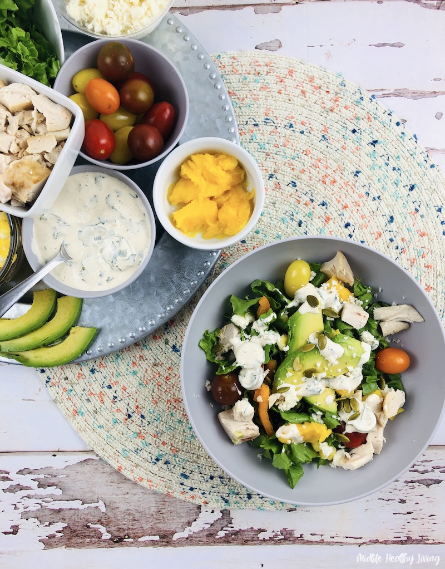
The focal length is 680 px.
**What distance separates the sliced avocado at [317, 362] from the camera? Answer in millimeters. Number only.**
550

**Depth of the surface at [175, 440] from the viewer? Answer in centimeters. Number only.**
62.2

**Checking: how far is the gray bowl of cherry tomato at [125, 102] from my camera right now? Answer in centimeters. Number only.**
56.1

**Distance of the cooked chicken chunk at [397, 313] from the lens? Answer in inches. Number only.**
22.3

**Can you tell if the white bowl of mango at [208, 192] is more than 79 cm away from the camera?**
No

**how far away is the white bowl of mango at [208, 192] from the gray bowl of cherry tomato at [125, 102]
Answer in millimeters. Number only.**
102

